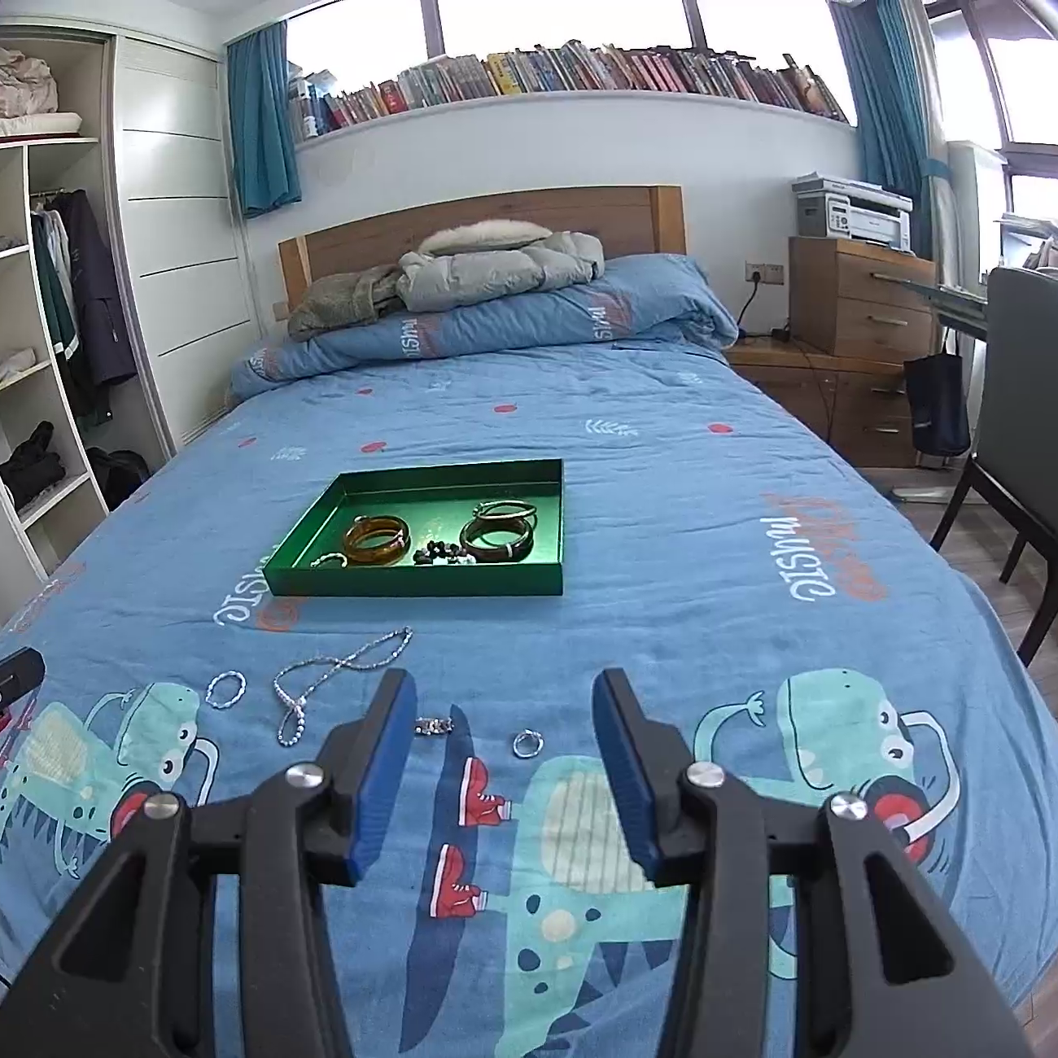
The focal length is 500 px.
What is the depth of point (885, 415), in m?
1.41
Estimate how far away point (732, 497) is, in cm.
54.8
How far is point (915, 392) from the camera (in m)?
1.21
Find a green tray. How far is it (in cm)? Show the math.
Location: (432, 497)
Endpoints: (291, 531), (561, 527)
Apparent size = √((561 − 291)² + (531 − 527)²) = 270 px
Actual size ≈ 30.5 cm
Depth = focal length × actual size / apparent size = 500 × 30.5 / 270 = 56.5 cm
